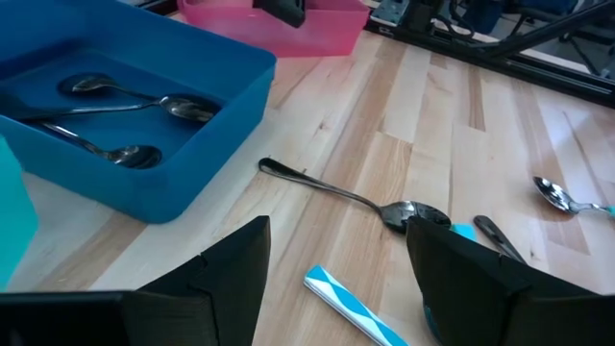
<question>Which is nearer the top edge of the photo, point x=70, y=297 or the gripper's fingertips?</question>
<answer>The gripper's fingertips are nearer the top of the photo than point x=70, y=297.</answer>
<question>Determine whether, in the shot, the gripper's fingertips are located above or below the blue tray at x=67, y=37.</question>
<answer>The gripper's fingertips appear below the blue tray at x=67, y=37 in the shot.</answer>
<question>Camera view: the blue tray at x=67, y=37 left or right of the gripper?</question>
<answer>Left, I think.</answer>
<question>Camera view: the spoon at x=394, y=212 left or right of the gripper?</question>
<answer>Right, I think.</answer>
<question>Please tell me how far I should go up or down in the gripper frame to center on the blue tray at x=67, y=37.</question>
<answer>It's 3 inches up.</answer>
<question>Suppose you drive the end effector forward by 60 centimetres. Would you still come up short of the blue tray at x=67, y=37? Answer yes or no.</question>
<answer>no</answer>
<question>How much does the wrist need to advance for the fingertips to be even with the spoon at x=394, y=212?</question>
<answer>The spoon at x=394, y=212: 6 inches.</answer>
